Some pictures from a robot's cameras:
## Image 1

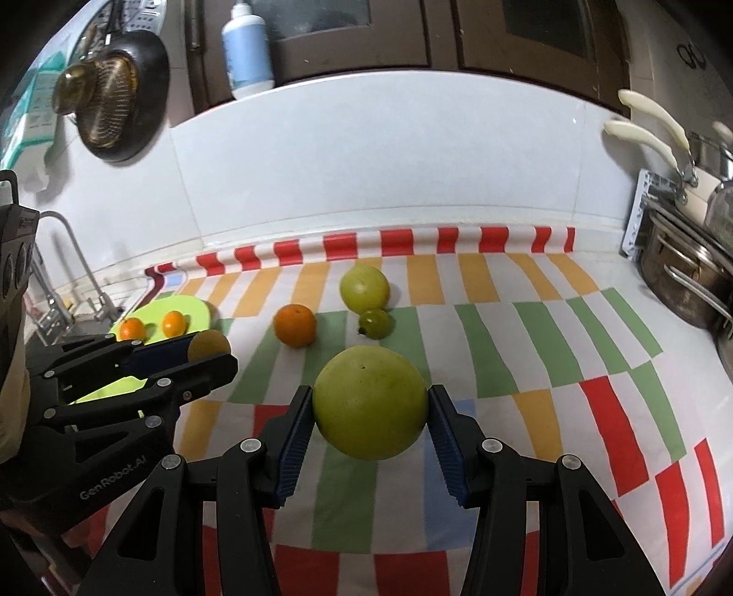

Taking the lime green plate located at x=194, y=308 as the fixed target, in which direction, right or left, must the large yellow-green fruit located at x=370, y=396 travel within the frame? left
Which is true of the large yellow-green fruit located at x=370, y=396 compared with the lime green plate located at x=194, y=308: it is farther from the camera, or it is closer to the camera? closer
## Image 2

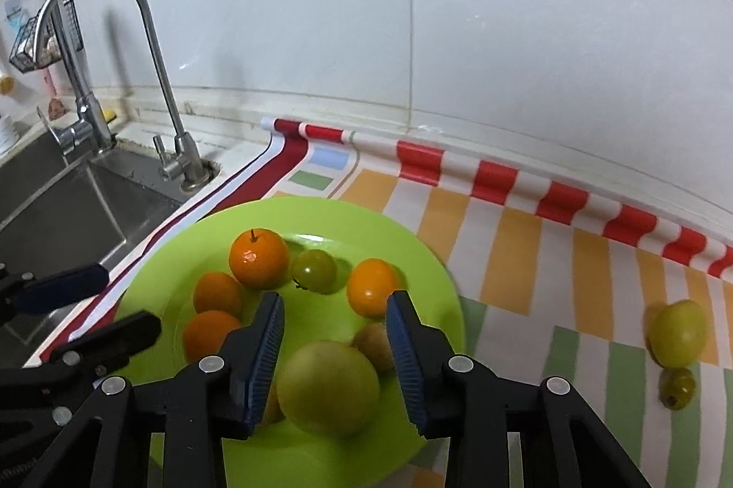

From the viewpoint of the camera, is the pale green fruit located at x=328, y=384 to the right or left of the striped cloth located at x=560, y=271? left
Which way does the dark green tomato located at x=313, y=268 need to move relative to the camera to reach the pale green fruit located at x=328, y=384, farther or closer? closer
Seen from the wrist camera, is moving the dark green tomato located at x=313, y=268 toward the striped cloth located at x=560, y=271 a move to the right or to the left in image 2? right
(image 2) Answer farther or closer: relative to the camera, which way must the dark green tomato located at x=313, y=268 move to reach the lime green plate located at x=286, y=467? closer
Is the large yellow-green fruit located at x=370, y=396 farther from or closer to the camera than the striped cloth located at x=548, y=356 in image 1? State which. closer
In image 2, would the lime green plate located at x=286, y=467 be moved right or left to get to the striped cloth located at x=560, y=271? right
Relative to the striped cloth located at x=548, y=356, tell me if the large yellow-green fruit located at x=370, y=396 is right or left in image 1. left
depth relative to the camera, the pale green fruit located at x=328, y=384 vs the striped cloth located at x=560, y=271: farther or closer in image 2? closer
